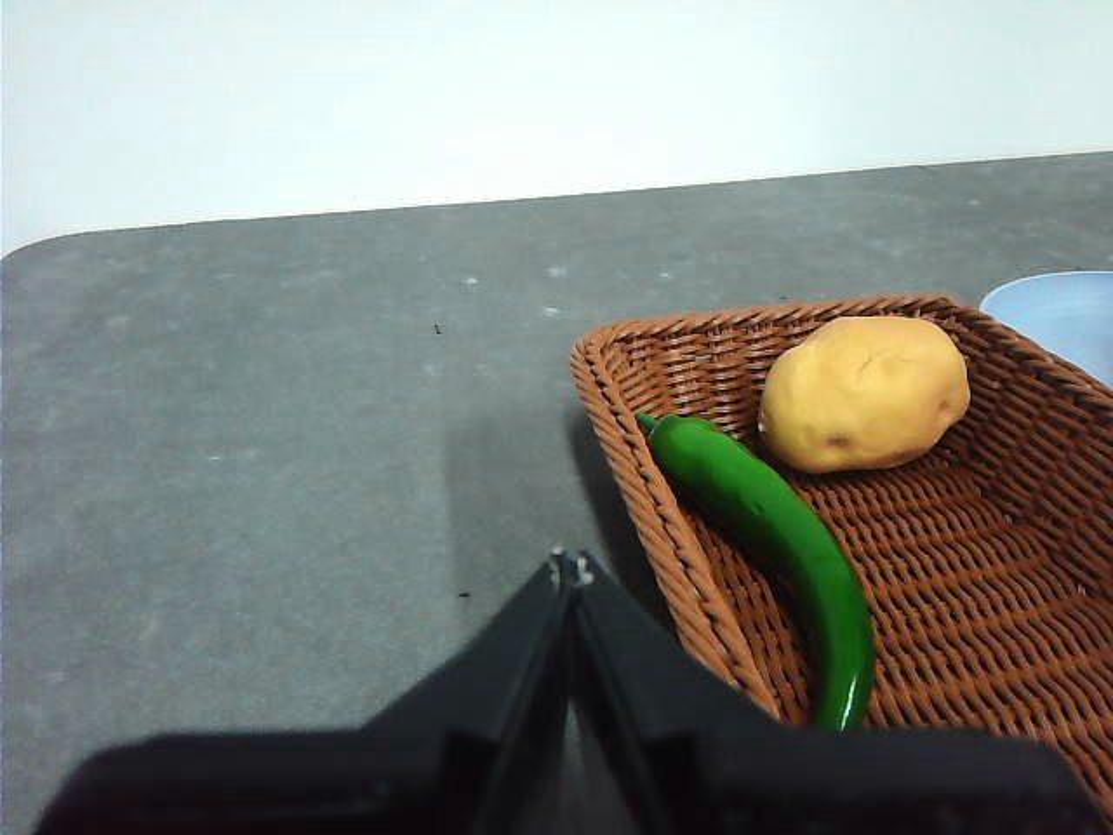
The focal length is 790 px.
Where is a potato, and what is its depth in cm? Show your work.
Pixel: (872, 390)
Opposite edges: (762, 400), (968, 384)
Apparent size = √((968 − 762)² + (400 − 384)²) = 207 px
Actual size ≈ 8.4 cm
Depth = focal length × actual size ÷ apparent size = 790 × 8.4 ÷ 207 = 32.1 cm
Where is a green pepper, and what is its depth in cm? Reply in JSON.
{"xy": [713, 470], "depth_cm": 30.2}
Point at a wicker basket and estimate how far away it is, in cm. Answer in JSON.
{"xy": [979, 543], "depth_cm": 30.4}
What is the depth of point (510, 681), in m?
0.088
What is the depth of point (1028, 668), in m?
0.251
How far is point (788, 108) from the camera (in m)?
0.759
